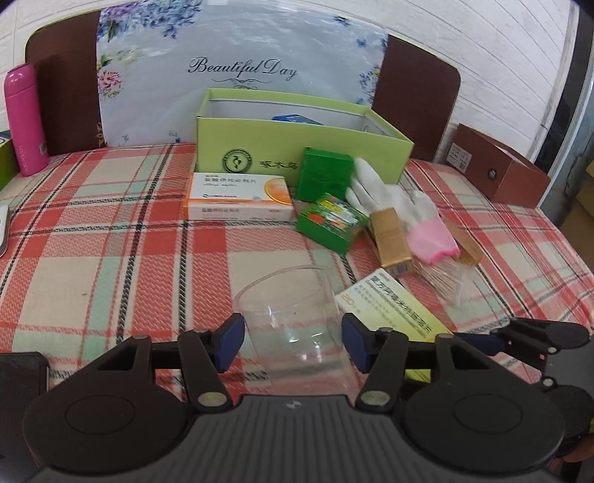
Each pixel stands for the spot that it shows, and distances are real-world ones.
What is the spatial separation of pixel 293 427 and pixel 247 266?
0.198 meters

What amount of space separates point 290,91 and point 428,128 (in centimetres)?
31.5

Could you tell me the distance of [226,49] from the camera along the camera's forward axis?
0.328 meters

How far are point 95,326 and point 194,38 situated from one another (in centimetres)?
39.8

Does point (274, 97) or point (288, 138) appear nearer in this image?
point (288, 138)

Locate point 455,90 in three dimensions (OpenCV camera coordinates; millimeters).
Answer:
(353, -349, 449)

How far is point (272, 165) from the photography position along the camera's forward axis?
0.319 metres

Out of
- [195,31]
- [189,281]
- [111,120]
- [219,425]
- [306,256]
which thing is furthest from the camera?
[111,120]

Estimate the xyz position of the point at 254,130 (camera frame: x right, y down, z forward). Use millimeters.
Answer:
(-42, -132, 280)

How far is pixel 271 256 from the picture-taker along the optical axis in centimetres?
25.7

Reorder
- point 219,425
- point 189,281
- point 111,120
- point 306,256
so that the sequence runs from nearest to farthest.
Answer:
point 219,425, point 189,281, point 306,256, point 111,120

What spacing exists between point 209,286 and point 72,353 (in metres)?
0.130

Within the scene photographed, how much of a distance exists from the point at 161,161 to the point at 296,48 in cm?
27.3

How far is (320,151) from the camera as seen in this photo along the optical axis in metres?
0.307

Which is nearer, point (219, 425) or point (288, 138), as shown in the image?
point (219, 425)

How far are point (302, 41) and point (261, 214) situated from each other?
304 mm

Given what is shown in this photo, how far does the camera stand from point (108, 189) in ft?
0.928

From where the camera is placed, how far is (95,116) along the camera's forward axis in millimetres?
332

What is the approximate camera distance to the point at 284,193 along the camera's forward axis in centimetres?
30.2

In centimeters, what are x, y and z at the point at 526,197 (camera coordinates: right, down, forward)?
(58.8, -13.7, 49.9)

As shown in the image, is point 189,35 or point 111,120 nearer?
point 189,35

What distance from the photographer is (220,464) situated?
0.039 m

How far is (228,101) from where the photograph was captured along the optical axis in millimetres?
382
